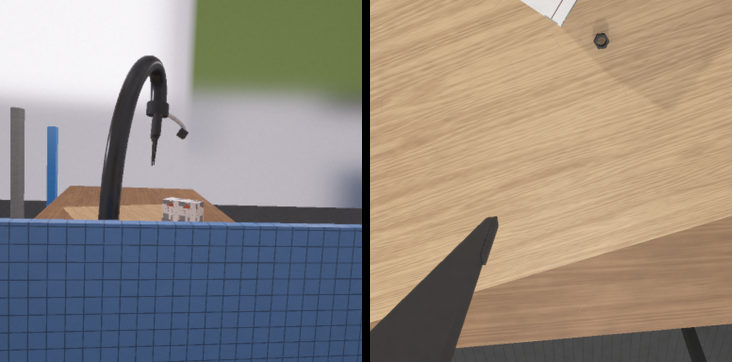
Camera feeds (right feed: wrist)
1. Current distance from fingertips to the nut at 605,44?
7.0 inches
